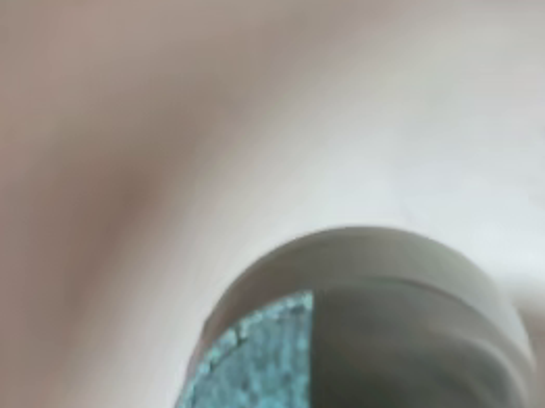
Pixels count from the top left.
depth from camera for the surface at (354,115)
21.4 cm

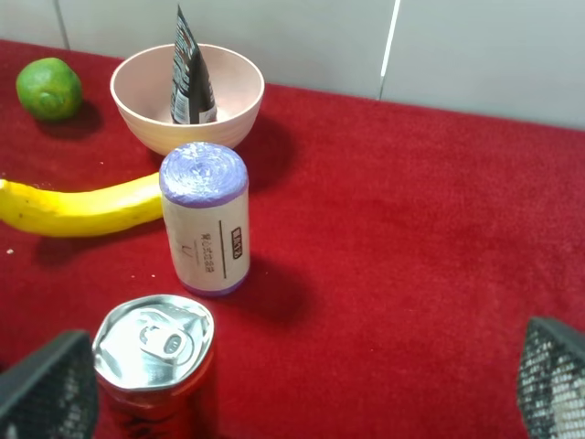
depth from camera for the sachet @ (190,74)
52.8 cm

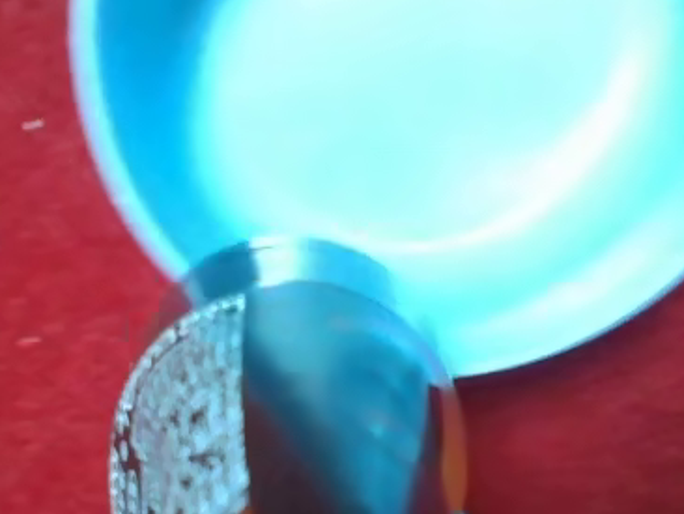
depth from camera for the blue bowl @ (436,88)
23.8 cm

